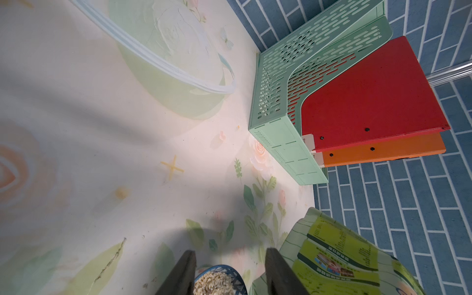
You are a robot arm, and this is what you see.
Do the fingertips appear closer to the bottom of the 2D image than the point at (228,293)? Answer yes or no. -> No
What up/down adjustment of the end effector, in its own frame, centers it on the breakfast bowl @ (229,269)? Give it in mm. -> 104 mm down
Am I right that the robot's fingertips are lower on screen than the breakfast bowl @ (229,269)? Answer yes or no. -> No
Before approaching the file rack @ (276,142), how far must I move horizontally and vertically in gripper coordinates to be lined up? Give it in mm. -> 109 mm to the right / 61 mm down
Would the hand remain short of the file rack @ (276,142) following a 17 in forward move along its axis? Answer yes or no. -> No
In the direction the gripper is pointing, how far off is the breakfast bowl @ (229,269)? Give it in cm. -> 5.2 cm
